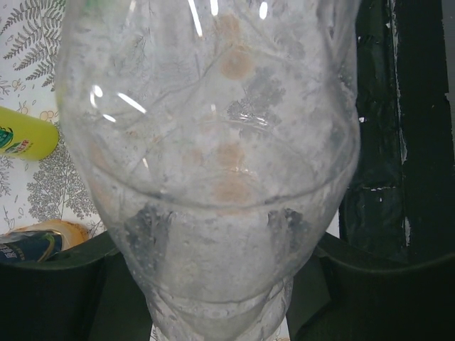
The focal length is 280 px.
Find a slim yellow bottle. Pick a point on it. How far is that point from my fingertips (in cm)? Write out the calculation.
Where the fingertips would meet: pixel (219, 206), depth ≈ 14.9 cm
Slim yellow bottle: pixel (29, 138), depth ≈ 26.8 cm
Ahead = object depth − fingertip depth = 26.8 − 14.9 = 11.9 cm
Right of the fingertips ≈ -18.6 cm
Down from the fingertips ≈ -5.2 cm
Straight-line distance = √(ahead² + right² + down²) = √(11.9² + (-18.6)² + (-5.2)²) = 22.7 cm
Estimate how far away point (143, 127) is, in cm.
35.1
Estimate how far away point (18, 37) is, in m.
0.32
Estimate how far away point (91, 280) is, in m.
0.06
